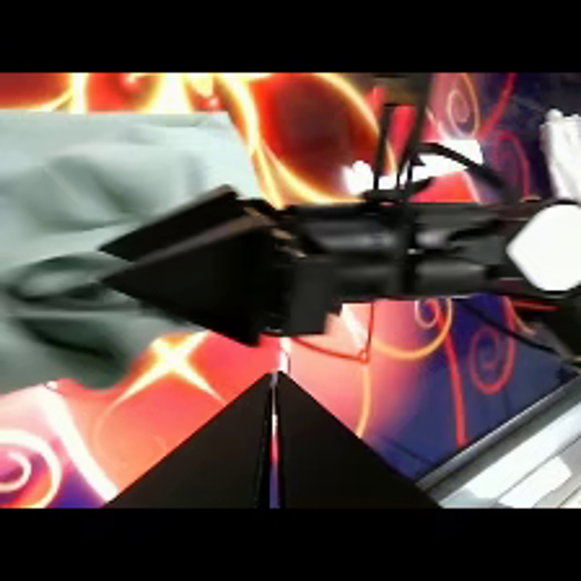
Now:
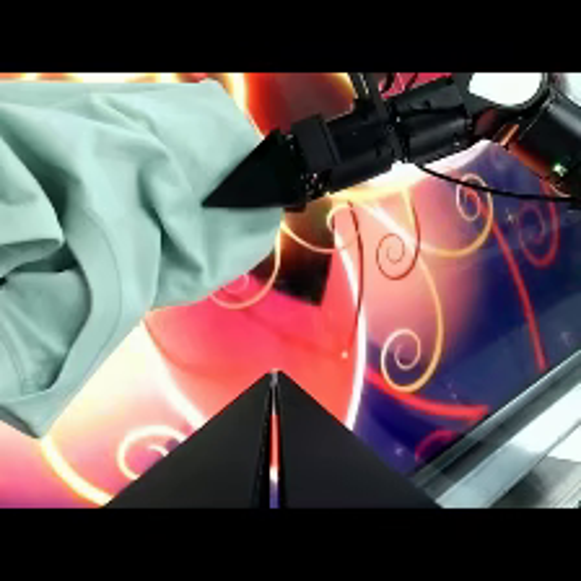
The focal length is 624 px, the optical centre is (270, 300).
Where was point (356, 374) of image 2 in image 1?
hidden
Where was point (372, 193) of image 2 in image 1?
hidden
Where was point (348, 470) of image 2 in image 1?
on the gripper
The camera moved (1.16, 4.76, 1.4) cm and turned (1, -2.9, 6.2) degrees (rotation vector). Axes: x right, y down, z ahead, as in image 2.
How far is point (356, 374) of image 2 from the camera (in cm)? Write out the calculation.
Match in image 1: hidden, so can't triangulate
Depth by eye: about 58.4 cm
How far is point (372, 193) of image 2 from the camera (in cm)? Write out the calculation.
Match in image 1: hidden, so can't triangulate
Depth by eye: about 63.0 cm
